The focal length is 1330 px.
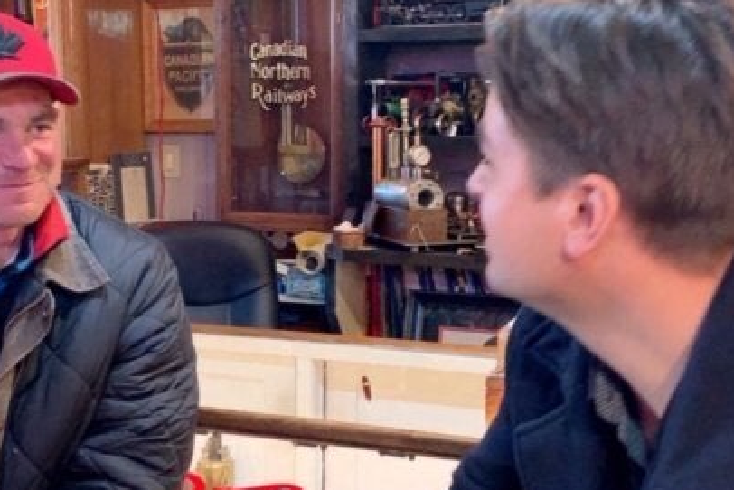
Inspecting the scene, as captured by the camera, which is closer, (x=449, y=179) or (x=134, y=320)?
(x=134, y=320)

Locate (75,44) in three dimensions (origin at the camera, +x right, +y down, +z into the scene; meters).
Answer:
(-1.11, -0.76, 5.05)

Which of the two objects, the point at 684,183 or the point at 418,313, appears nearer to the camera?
the point at 684,183

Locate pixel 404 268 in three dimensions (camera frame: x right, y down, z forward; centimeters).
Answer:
(14, 9, 488)

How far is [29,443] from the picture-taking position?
5.63 ft

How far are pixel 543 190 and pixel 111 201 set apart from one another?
435 cm

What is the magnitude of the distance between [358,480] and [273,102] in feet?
10.4

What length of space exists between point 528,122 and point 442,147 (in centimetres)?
372

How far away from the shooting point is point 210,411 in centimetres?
203

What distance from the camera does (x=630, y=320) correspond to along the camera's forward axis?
44.0 inches

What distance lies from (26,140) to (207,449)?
2.37 ft

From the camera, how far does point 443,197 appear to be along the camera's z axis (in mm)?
4622

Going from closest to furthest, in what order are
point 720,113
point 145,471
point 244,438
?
point 720,113, point 145,471, point 244,438

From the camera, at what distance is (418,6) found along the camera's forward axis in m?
4.73

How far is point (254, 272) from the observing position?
3.79 m

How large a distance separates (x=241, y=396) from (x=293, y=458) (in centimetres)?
124

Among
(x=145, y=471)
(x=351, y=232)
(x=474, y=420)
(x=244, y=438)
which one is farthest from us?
(x=351, y=232)

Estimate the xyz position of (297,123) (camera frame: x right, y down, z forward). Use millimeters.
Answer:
(-264, -459, 5054)

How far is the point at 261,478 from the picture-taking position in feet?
7.13

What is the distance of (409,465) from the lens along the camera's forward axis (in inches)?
78.8

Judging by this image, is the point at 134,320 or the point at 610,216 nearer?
the point at 610,216

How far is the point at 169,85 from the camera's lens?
5.55 metres

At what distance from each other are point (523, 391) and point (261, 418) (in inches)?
30.0
